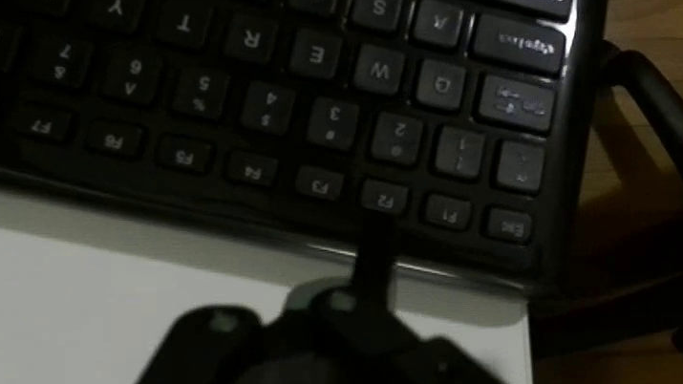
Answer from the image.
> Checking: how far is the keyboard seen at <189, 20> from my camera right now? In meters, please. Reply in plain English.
In camera coordinates, the keyboard seen at <189, 20> has a depth of 0.207 meters.
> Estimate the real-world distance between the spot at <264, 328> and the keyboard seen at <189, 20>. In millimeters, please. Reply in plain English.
Measured point to point, the spot at <264, 328> and the keyboard seen at <189, 20> are 118 millimeters apart.
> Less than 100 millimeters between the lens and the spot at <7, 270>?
nope
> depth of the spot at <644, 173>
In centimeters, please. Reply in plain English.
The camera sees the spot at <644, 173> at a depth of 96.6 centimeters.
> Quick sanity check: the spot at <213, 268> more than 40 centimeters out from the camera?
nope
